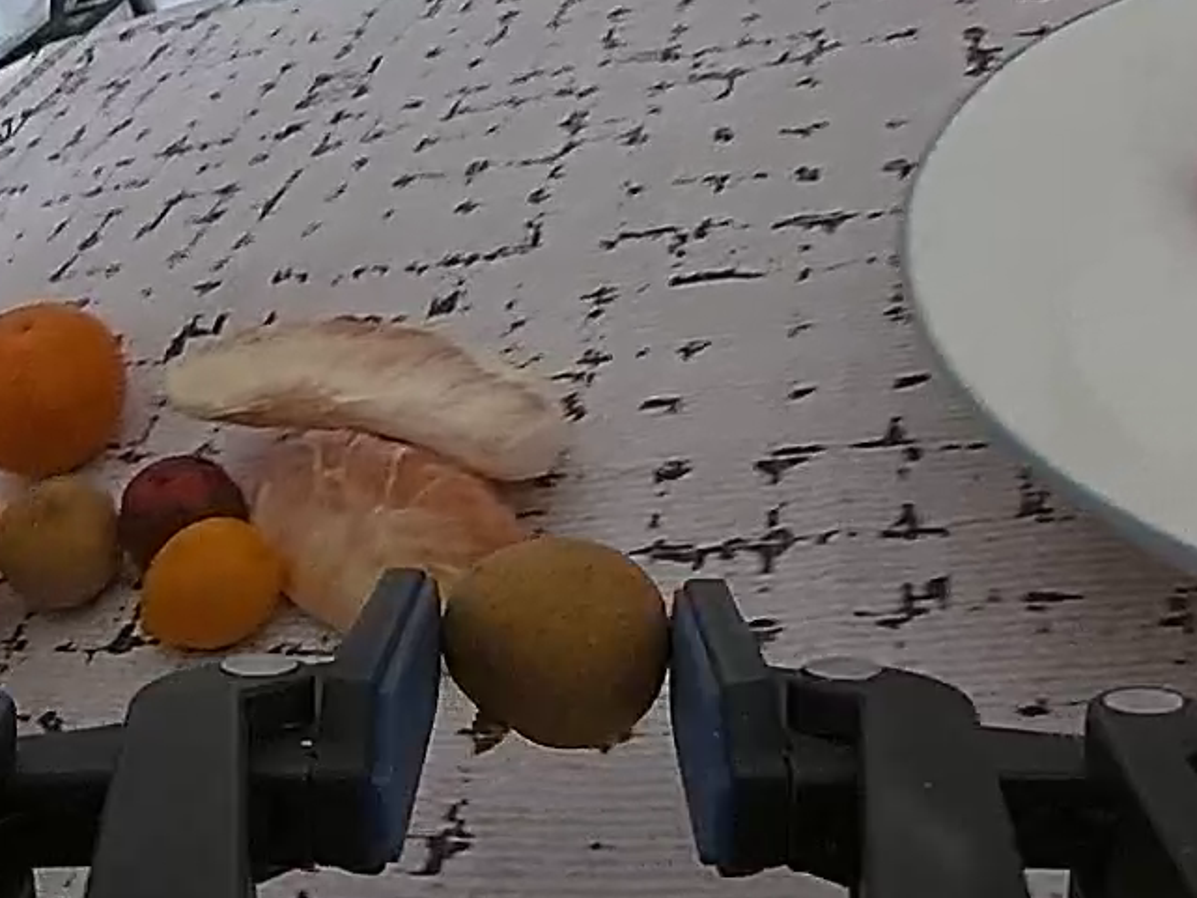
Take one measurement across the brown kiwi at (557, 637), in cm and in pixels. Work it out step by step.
Physical size ≈ 2.0 cm
Endpoints: (557, 536), (557, 747)
Apparent size = 747 - 536 = 211 px
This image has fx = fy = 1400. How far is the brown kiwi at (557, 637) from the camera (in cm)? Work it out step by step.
Depth = focal length · physical size / apparent size = 1400 · 2.0 / 211 = 13.3 cm
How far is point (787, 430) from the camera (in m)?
0.254
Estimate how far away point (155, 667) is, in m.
0.246
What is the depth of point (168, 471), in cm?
27.0
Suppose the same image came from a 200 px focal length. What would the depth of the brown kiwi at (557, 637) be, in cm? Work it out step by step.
Depth = focal length · physical size / apparent size = 200 · 2.0 / 211 = 1.9 cm
